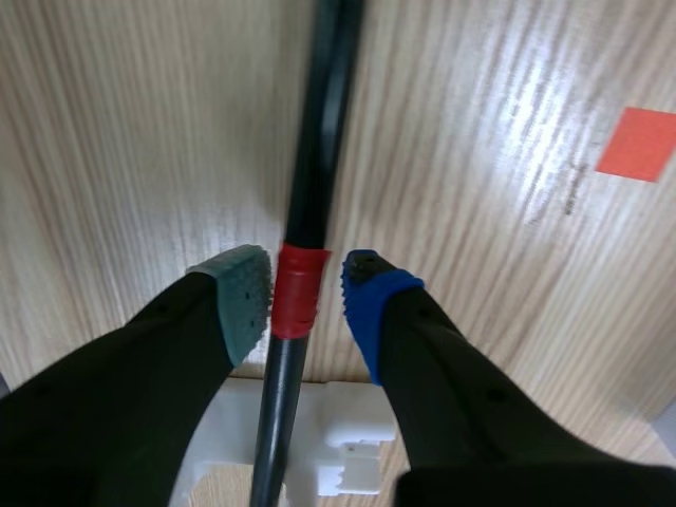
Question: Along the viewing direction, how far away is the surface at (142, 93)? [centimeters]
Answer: Roughly 10.4 cm from the viewpoint.

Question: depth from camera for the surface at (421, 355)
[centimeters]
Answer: Estimated at 7.5 cm.

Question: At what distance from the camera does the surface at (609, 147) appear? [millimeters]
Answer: It's 112 mm away.

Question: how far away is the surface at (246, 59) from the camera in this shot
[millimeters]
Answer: Roughly 100 mm.

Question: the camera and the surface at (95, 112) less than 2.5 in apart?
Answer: no

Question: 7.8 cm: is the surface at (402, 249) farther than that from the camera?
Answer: yes

